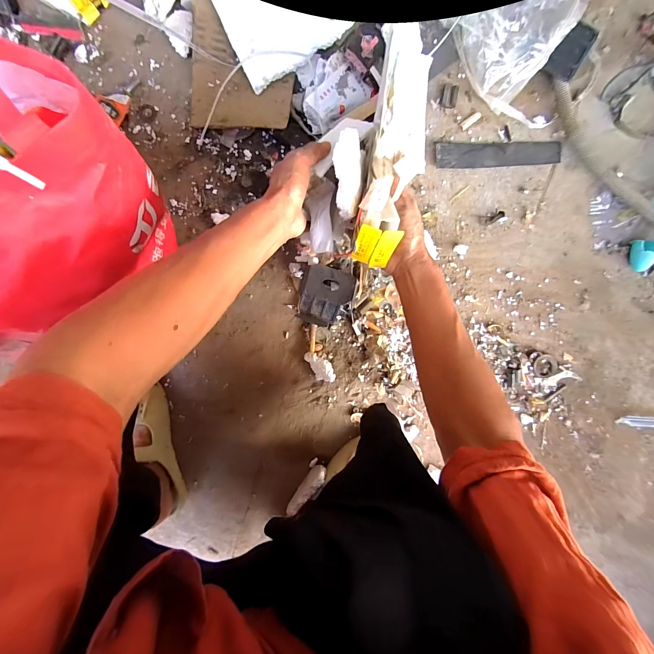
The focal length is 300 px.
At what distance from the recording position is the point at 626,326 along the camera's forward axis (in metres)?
0.509

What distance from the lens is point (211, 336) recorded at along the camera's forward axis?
0.493m

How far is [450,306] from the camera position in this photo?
0.327 metres

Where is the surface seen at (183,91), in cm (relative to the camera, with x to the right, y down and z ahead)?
(-21.8, -35.9, 45.6)

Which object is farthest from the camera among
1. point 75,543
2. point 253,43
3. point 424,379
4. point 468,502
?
point 253,43

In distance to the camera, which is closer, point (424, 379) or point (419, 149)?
point (424, 379)

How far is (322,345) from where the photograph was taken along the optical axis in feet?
1.648

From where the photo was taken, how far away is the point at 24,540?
0.366ft

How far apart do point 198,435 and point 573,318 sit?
2.207 feet

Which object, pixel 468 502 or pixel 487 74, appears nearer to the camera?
pixel 468 502

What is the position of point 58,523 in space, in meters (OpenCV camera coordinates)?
(-0.110, 0.081, 0.122)

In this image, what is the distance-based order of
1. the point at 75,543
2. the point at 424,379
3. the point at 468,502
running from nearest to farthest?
the point at 75,543 → the point at 468,502 → the point at 424,379

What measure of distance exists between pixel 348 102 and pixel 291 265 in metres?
0.249

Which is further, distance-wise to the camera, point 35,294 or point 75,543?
point 35,294

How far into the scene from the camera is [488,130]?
471mm

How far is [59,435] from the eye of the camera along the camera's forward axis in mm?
145

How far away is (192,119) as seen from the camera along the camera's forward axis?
458mm

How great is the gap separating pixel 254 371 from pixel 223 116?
0.398 meters

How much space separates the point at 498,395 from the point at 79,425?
320mm

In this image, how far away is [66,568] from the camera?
4.69 inches

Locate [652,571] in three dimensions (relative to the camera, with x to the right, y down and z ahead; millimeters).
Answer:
(602, 453, 553)

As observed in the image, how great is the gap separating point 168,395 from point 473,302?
21.09 inches

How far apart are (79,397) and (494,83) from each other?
2.033 feet
